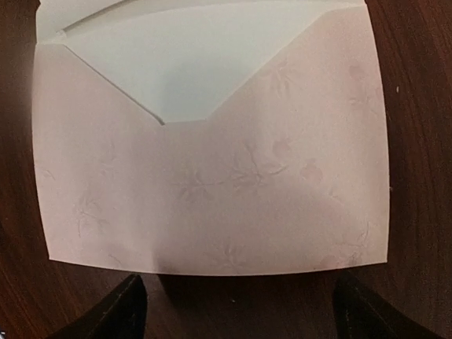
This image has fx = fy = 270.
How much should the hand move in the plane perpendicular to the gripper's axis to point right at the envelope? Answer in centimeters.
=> Left by 1.1 cm / up by 5.1 cm
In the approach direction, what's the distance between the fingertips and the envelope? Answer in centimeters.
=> Approximately 3.2 cm
